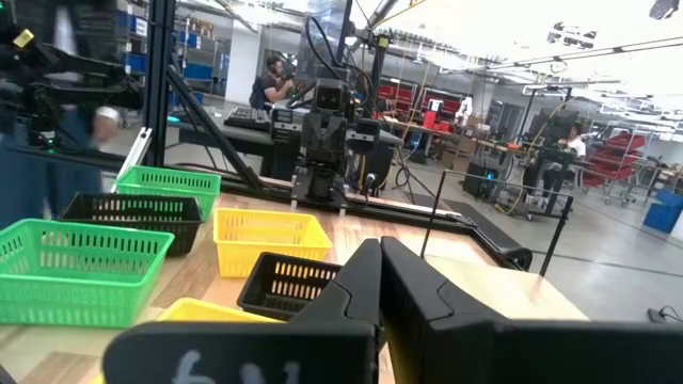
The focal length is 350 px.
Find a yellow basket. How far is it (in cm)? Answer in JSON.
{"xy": [252, 233], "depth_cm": 56.4}
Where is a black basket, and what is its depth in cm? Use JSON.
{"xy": [112, 206], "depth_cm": 50.4}
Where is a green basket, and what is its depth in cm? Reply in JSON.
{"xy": [79, 268], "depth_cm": 39.8}
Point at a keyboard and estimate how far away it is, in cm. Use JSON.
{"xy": [245, 117], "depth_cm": 129.1}
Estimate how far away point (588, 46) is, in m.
4.155
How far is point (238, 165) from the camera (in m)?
0.751
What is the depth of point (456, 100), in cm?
472.1
